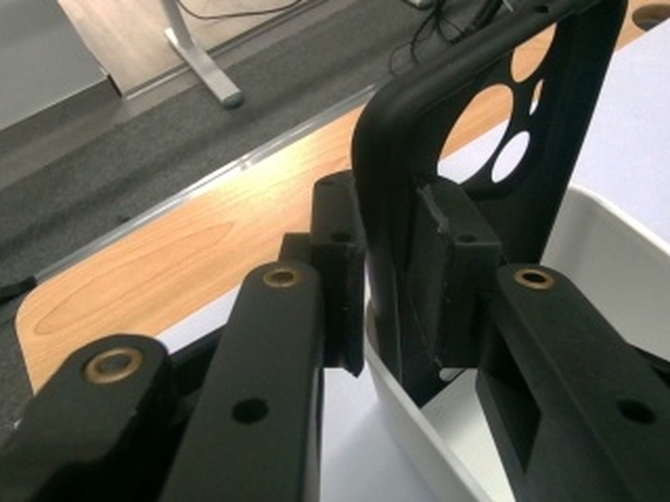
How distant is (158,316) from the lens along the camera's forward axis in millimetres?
281

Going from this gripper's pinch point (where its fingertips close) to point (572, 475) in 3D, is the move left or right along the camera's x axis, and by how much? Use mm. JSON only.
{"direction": "right", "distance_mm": 20}

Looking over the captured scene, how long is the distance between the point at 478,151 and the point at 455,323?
0.760 feet

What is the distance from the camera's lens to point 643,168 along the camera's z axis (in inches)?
10.63

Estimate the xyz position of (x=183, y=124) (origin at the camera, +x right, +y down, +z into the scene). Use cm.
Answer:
(-48.0, -40.2, 145.7)

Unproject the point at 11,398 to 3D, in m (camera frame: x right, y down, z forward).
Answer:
(-0.709, 0.324, 1.017)

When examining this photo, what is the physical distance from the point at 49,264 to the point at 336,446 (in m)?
1.245

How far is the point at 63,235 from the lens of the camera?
1.256 metres

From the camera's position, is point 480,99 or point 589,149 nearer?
point 589,149

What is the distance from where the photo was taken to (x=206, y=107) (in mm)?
1487

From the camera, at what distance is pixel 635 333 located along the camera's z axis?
0.164 meters

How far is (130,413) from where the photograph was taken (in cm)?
5.5

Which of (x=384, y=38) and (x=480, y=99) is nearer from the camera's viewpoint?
(x=480, y=99)

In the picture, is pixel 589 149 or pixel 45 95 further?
pixel 45 95

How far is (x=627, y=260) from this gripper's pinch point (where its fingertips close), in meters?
0.101

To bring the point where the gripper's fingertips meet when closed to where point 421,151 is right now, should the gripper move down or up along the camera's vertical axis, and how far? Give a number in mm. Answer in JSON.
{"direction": "up", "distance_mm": 17}

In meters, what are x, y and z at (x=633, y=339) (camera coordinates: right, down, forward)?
(0.113, 0.034, 0.166)

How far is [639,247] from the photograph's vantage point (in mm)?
143

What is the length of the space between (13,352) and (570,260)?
125.7 cm

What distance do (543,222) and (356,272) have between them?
93 millimetres

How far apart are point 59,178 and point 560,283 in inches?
62.03

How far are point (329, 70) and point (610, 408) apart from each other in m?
1.601

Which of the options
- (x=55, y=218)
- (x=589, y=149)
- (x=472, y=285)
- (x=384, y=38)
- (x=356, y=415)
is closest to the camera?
(x=472, y=285)

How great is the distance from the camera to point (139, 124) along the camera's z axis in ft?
4.864

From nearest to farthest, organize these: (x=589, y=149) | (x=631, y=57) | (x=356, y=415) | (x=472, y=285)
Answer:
(x=472, y=285)
(x=356, y=415)
(x=589, y=149)
(x=631, y=57)

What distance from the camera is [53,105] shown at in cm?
147.7

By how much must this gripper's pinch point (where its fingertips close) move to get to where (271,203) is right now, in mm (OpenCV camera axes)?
(-53, -28, 214)
